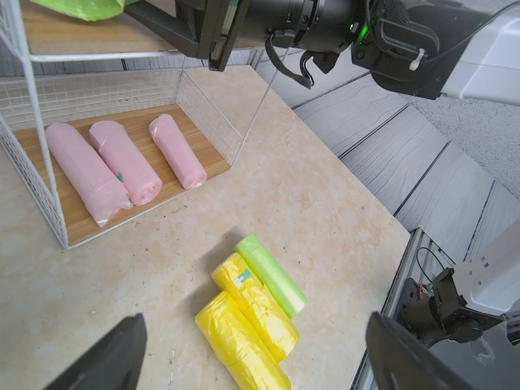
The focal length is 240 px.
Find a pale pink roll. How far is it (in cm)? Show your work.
Location: (101, 191)
Edge pixels: (57, 123), (115, 213)
Span in the image = sqrt((115 - 57)^2 + (213 - 123)^2) = 107 px
Actual span: about 14.4 cm
Distance = focal length * actual span / span in the image = 240 * 14.4 / 107 = 32.3 cm
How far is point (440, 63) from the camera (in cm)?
18.8
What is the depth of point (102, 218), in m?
0.307
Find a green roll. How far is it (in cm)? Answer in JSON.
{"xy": [271, 274], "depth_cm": 35.5}
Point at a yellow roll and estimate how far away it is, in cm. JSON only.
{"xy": [234, 340], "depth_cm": 28.5}
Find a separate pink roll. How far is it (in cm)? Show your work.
Location: (169, 139)
Edge pixels: (156, 118), (198, 186)
Span in the image = sqrt((198 - 156)^2 + (186 - 118)^2) = 80 px
Actual span: about 12.9 cm
Distance = focal length * actual span / span in the image = 240 * 12.9 / 80 = 38.7 cm
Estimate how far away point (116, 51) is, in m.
0.172
